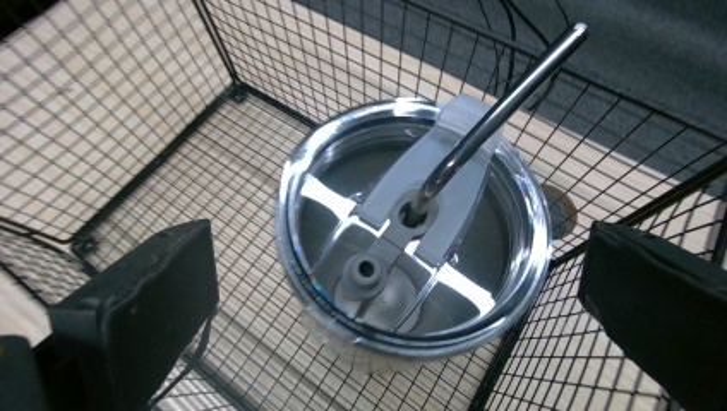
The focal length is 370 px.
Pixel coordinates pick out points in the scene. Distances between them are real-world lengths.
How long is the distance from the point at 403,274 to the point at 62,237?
314mm

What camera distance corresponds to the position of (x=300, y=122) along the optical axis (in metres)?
0.337

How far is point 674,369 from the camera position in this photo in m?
0.063

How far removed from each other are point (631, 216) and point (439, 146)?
133 mm

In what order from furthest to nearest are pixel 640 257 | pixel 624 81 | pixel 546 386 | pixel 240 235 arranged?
pixel 624 81
pixel 240 235
pixel 546 386
pixel 640 257

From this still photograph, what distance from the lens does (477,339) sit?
0.338ft

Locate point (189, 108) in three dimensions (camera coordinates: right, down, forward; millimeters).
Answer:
(-163, -91, 348)

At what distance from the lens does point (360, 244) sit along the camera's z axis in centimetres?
11.8

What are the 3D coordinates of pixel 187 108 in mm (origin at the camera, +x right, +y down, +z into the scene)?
(-164, -91, 348)

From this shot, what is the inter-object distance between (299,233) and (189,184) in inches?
9.40

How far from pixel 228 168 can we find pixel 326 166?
218 mm

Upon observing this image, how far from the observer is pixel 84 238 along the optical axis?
0.294 meters

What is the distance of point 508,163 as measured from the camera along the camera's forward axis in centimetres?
13.0

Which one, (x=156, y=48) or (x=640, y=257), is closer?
(x=640, y=257)

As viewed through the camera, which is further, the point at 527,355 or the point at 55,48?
the point at 55,48

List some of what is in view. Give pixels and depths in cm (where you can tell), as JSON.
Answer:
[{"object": "metal straw", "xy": [501, 107]}, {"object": "lidded steel tumbler", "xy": [414, 230], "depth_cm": 12.1}]

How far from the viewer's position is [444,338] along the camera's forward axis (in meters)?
0.102

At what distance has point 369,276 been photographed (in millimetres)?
110
